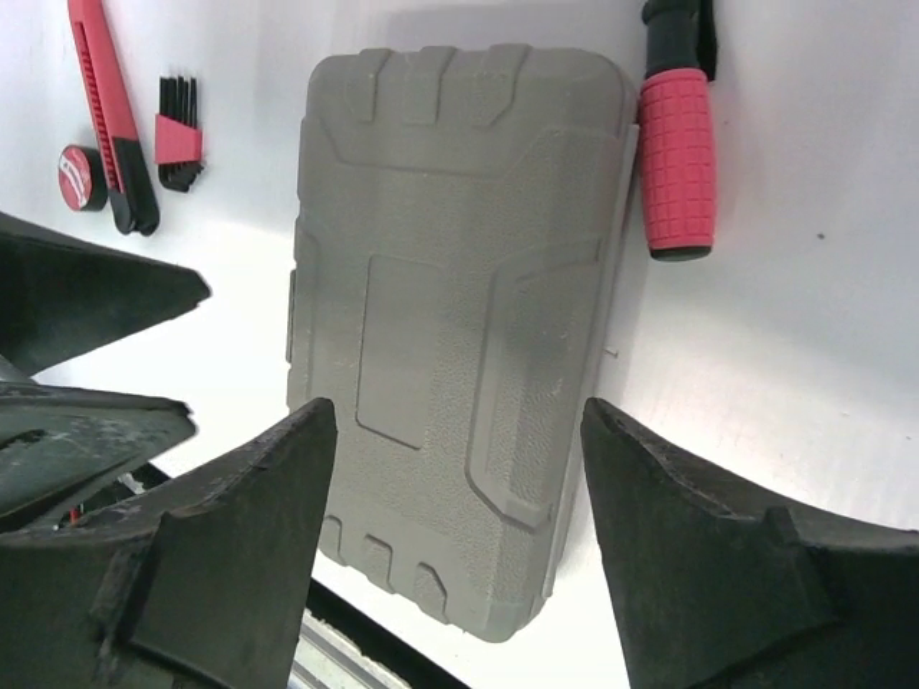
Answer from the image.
- Looking down from my wrist, is the red handle @ (678, 139) off to my left? Yes or no?
= No.
- How much more must the gripper move forward for its fingers to be level with the red handle @ (678, 139) (centimetres)? Leave out the unit.
= 7.0
- Hey, is the hand aimed at the grey case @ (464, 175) to within about 5 centimeters? Yes or no?
= Yes.
- Looking down the gripper's axis, how far ahead of the tips is the grey case (centimetres)? Leave out the unit.
= 7.0
